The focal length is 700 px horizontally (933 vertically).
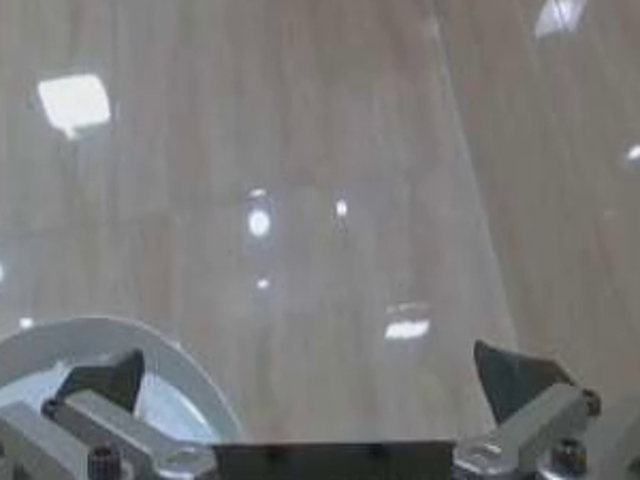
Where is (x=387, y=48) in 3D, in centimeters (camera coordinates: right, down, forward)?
(9.5, -21.0, 99.4)

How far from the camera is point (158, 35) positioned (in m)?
1.00

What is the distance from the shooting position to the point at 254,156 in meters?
0.94

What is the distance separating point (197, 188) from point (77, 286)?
0.18 meters

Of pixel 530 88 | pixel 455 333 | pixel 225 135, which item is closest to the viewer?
pixel 530 88

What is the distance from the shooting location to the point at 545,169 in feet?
2.31

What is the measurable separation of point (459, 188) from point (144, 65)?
0.47 meters

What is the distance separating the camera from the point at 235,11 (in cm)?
101.9

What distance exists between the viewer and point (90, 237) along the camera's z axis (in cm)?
89.5

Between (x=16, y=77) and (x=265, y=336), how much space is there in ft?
1.59

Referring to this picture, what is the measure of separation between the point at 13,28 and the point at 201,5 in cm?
28.7

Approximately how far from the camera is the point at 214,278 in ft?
2.85

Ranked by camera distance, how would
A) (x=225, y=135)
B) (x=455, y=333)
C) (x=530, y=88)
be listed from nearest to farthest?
(x=530, y=88) < (x=455, y=333) < (x=225, y=135)

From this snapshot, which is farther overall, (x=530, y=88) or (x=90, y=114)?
(x=90, y=114)

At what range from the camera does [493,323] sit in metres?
0.82

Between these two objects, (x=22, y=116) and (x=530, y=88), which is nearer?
(x=530, y=88)

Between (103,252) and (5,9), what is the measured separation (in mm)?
368

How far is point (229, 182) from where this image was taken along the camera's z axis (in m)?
0.92

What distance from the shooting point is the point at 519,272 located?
0.81 m

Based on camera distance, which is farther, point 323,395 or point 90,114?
point 90,114

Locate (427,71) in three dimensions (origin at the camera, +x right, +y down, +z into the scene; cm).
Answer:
(15.0, -18.1, 97.9)

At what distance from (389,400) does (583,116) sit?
324 millimetres

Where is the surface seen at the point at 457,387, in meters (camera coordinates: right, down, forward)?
(0.152, 0.122, 0.796)
